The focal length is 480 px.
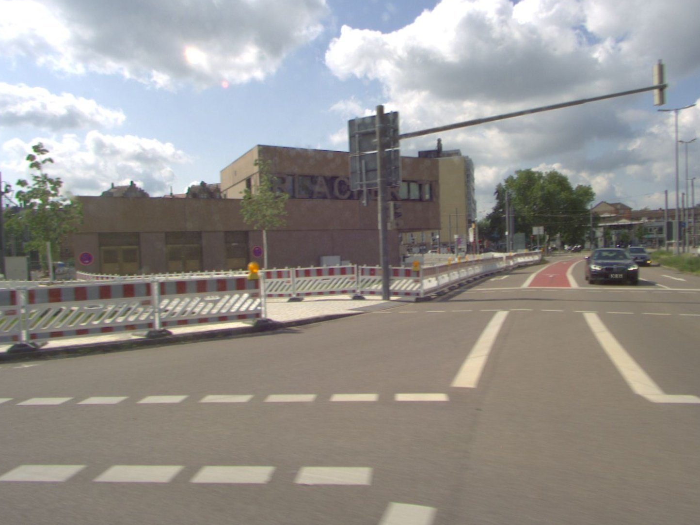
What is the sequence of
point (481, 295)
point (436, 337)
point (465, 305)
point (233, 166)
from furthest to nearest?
point (233, 166), point (481, 295), point (465, 305), point (436, 337)

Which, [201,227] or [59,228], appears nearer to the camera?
[59,228]

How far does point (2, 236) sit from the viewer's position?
96.1 feet

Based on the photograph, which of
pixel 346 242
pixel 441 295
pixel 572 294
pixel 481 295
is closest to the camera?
pixel 572 294

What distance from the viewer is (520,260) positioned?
40.3m

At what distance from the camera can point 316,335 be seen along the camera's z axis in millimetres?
8999

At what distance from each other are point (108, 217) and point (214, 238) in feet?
16.8

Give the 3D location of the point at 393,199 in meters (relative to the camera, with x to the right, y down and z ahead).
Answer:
(2.89, -3.98, 31.47)

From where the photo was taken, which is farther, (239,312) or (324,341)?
(239,312)

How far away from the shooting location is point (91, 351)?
339 inches

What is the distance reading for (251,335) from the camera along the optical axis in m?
9.76

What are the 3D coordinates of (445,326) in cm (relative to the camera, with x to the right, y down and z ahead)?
(188, 121, 929)

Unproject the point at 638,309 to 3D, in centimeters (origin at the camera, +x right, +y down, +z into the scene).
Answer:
(688, 106, 1119)

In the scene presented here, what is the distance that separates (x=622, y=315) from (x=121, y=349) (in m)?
10.1

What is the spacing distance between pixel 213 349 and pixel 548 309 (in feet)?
25.4

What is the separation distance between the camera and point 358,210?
2998 centimetres

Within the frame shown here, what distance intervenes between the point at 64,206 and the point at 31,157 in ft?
6.28

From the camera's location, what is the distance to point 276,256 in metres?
27.5

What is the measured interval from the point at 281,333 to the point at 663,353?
6420 millimetres

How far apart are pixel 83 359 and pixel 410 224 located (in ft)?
84.8

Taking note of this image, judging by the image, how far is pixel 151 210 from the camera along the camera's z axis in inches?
960

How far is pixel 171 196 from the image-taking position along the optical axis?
24843 millimetres

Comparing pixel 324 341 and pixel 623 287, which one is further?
pixel 623 287
